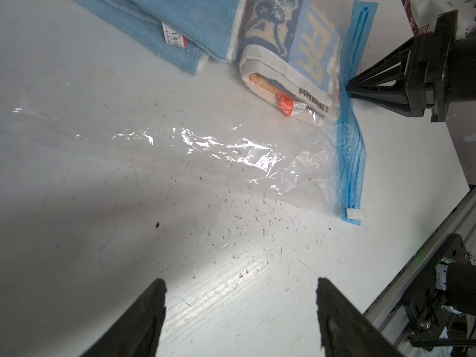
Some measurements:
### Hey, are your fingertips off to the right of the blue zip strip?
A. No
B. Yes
A.

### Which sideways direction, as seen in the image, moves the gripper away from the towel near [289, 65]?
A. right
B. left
B.

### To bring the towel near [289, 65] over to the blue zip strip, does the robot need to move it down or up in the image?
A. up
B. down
B.

